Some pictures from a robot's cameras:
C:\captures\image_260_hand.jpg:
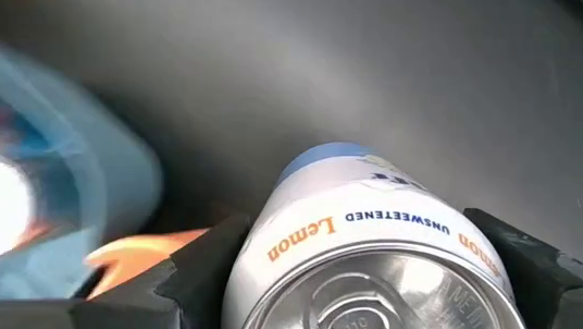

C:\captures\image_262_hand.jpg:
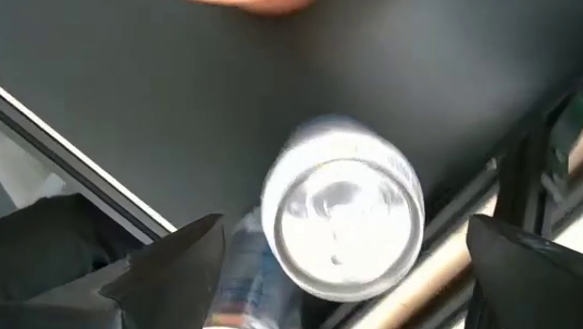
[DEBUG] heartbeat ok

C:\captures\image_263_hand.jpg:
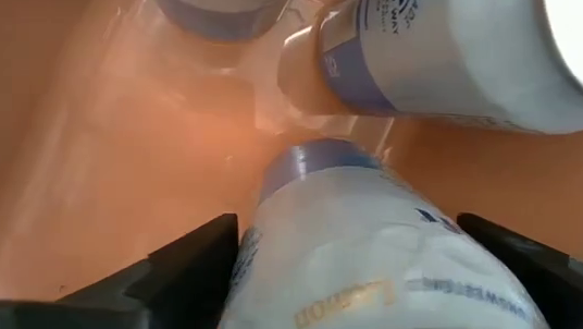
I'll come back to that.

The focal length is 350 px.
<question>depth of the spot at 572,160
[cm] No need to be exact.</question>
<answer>10 cm</answer>
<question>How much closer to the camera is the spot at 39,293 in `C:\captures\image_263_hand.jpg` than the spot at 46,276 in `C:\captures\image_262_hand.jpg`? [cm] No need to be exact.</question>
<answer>42 cm</answer>
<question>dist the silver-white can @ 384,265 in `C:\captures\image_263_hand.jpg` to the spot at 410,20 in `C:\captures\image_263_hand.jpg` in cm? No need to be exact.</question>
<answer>6 cm</answer>
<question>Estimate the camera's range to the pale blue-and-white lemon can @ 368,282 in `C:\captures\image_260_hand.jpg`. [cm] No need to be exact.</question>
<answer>6 cm</answer>
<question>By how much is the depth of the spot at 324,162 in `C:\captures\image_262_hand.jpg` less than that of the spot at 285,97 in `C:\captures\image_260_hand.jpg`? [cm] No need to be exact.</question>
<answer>18 cm</answer>
